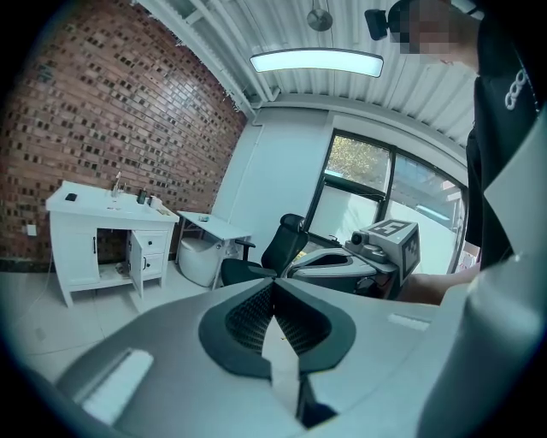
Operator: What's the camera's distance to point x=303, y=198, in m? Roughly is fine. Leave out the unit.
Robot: 1.56
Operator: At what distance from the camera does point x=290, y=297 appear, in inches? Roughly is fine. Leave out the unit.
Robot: 3
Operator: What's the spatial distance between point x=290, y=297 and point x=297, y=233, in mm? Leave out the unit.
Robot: 1159
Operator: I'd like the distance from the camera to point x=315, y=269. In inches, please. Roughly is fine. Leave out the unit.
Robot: 5
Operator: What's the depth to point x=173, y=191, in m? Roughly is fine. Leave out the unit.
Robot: 1.30
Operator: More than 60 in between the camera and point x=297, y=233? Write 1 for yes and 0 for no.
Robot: 0
